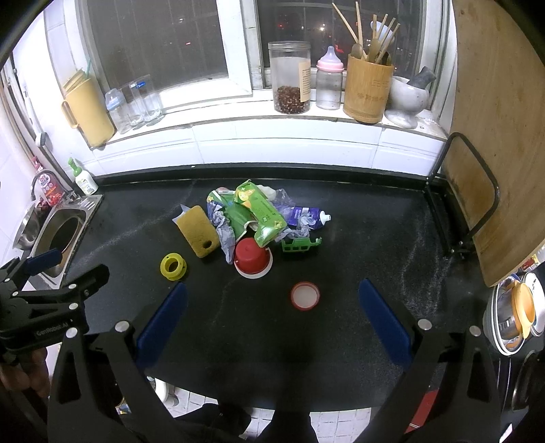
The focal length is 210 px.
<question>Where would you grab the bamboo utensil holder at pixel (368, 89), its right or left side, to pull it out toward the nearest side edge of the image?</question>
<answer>right</answer>
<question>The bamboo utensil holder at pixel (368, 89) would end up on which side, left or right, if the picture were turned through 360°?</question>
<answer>right</answer>
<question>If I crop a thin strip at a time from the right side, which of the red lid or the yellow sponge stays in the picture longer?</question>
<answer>the yellow sponge</answer>
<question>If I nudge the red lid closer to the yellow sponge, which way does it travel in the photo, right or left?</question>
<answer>left</answer>
